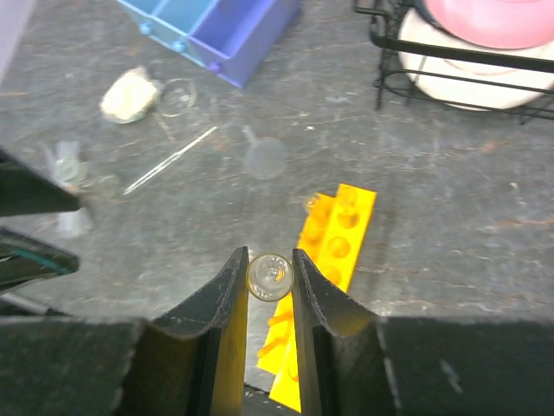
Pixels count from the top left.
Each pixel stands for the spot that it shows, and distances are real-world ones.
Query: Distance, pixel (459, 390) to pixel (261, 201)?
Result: 44.5 centimetres
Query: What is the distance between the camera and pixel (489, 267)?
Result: 39.7 centimetres
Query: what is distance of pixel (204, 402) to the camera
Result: 6.5 centimetres
